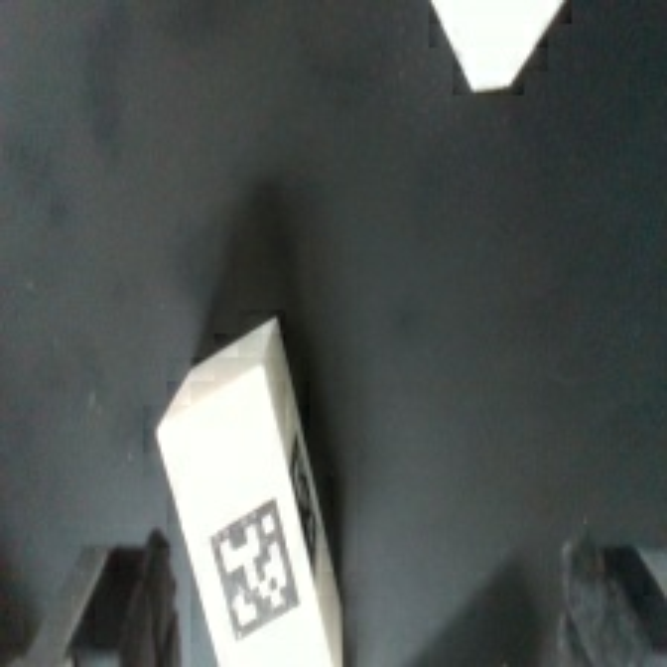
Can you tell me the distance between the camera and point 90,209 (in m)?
0.14

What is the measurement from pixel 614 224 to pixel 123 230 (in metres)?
0.15

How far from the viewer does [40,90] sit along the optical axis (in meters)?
0.14

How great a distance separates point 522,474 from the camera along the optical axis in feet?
0.52

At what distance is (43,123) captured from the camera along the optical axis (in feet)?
0.46

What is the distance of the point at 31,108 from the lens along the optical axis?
0.457 ft

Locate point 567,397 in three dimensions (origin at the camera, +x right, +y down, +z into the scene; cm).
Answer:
(7.5, 1.3, 15.5)

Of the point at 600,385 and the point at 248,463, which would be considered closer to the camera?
the point at 248,463

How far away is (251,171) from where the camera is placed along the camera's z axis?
0.14 meters

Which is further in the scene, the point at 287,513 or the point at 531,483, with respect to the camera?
the point at 531,483

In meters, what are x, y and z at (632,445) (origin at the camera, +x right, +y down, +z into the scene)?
(0.098, 0.022, 0.158)

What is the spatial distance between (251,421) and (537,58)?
10.2 cm

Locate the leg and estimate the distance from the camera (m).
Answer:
(245, 492), 0.125 m

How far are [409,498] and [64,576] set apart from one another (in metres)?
0.12

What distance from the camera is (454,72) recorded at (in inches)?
5.52

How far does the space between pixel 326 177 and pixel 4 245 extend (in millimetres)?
99

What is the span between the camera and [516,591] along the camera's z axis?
164 mm
